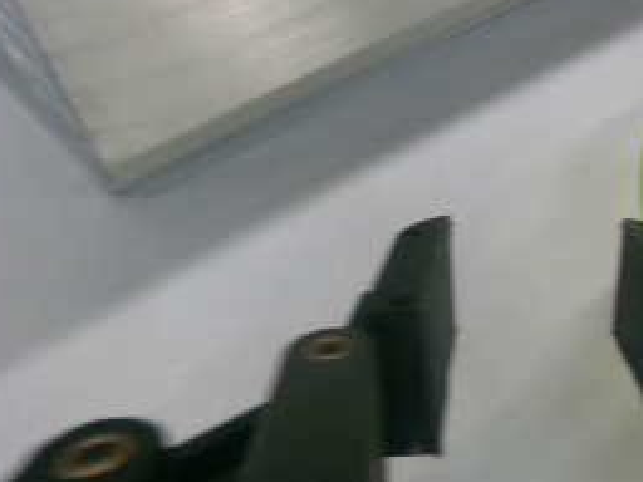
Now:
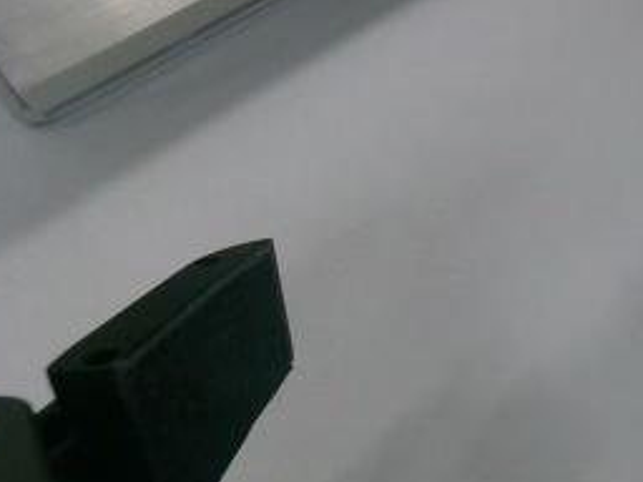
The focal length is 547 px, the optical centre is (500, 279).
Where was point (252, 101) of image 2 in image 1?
[328, 194]
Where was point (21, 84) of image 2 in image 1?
[110, 159]
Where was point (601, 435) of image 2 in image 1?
out of view
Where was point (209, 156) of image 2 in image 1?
[281, 251]
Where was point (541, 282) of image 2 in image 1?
[599, 442]
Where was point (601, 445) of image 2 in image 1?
out of view
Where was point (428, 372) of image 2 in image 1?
out of view
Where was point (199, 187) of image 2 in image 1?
[269, 284]
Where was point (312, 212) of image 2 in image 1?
hidden
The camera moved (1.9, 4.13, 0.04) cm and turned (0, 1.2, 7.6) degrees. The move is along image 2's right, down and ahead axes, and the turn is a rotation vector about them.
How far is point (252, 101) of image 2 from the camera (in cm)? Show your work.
In image 1: (328, 194)
Lens distortion: small
Without the rotation = (328, 194) rotated by (0, -1.2, -7.6) degrees = (306, 218)
Parallax in y = 218 − 101 = 117 px
Pixels from centre = 218 − 279 = -61 px
Depth = (focal length × move down − pixels from centre × move ahead) ÷ parallax = (547 × 4.13 − (-61) × 0.04) ÷ 117 = (2259.11 − (-2.44)) ÷ 117 = 2261.55 ÷ 117 = 19.3 cm
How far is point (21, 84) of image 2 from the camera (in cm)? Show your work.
In image 1: (110, 159)
Lens distortion: small
Without the rotation = (110, 159) rotated by (0, -1.2, -7.6) degrees = (80, 211)
Parallax in y = 211 − 84 = 127 px
Pixels from centre = 211 − 279 = -68 px
Depth = (focal length × move down − pixels from centre × move ahead) ÷ parallax = (547 × 4.13 − (-68) × 0.04) ÷ 127 = (2259.11 − (-2.72)) ÷ 127 = 2261.83 ÷ 127 = 17.8 cm
